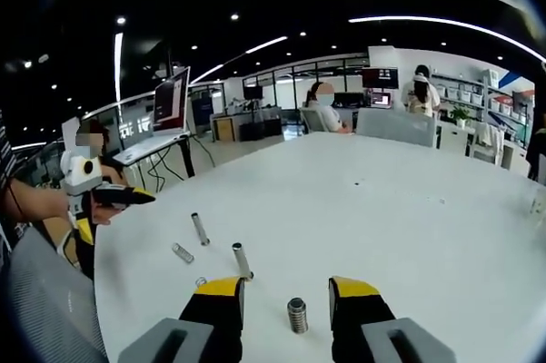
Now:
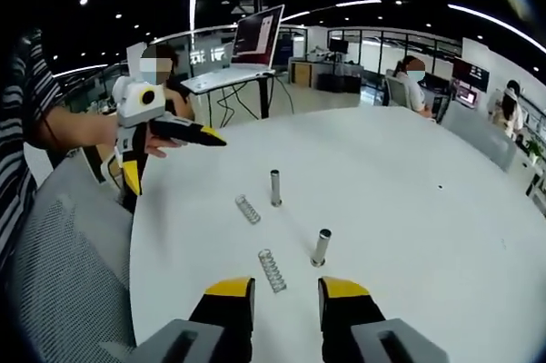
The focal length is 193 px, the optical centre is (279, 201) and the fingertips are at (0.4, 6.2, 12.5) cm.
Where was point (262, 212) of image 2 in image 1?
[194, 253]
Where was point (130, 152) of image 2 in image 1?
[81, 213]
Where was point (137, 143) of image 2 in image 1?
[86, 208]
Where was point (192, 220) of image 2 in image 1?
[140, 272]
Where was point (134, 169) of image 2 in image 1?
[86, 225]
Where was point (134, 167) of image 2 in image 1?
[87, 224]
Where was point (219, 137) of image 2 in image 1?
[148, 194]
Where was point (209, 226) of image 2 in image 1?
[154, 273]
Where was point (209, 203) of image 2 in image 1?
[151, 255]
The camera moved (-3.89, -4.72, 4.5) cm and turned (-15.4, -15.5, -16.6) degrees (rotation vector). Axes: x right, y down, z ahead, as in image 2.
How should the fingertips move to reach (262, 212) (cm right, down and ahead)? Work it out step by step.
Match in image 1: (194, 253)
Lens distortion: too large to triangulate
Estimated depth: about 28.9 cm
Right of the camera = (x - centre x) * depth / focal length = (262 - 279) * 28.9 / 193 = -2.5 cm
Down from the camera = (y - centre y) * depth / focal length = (212 - 201) * 28.9 / 193 = 1.6 cm
Offset = (right, down, depth) - fingertips = (-2.5, 1.6, 28.9) - (0.4, 6.2, 12.5) = (-2.9, -4.6, 16.4) cm
Between the fingers? no
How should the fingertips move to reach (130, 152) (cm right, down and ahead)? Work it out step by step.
Match in image 1: (81, 213)
Lens distortion: too large to triangulate
Estimated depth: about 17.7 cm
Right of the camera: about -18.1 cm
Down from the camera: about -6.0 cm
Offset = (right, down, depth) - fingertips = (-18.1, -6.0, 17.7) - (0.4, 6.2, 12.5) = (-18.5, -12.2, 5.2) cm
Between the fingers? no
